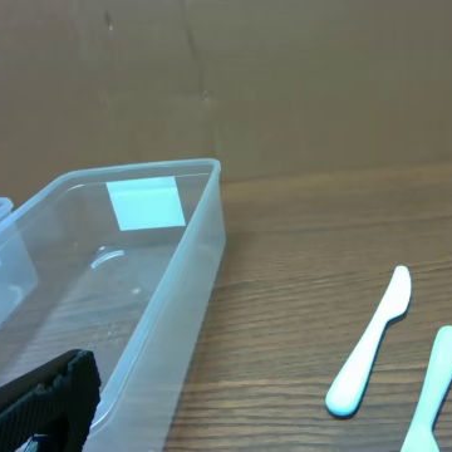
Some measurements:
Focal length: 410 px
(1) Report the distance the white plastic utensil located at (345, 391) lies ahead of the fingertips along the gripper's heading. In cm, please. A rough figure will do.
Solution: I'd say 14cm.
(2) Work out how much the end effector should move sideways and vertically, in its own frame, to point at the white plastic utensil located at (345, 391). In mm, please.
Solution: Move the gripper 42mm right and 153mm down.
